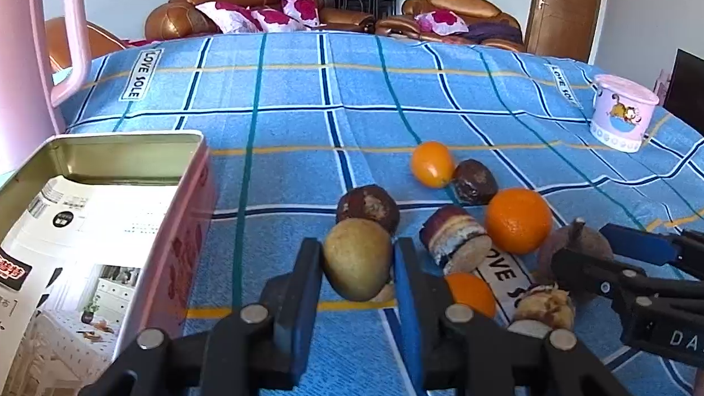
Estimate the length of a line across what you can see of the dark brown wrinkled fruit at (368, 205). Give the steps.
Physical size: about 3.9 cm
Opposite edges: (339, 199), (399, 213)
Size in pixels = sqrt((399 - 339)^2 + (213 - 199)^2) = 62 px
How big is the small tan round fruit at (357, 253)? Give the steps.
Physical size: about 2.8 cm
Opposite edges: (357, 218), (357, 301)
Size in pixels = 301 - 218 = 83 px
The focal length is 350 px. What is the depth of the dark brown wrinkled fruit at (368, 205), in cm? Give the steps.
Depth = focal length * physical size / size in pixels = 350 * 3.9 / 62 = 22.0 cm
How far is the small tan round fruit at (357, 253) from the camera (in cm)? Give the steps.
Depth = focal length * physical size / size in pixels = 350 * 2.8 / 83 = 11.8 cm
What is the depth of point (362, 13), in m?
3.482
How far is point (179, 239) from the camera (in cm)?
15.1
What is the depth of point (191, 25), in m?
2.021
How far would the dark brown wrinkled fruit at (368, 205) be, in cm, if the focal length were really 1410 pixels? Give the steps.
Depth = focal length * physical size / size in pixels = 1410 * 3.9 / 62 = 88.7 cm
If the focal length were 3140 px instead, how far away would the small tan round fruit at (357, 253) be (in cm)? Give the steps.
Depth = focal length * physical size / size in pixels = 3140 * 2.8 / 83 = 105.9 cm
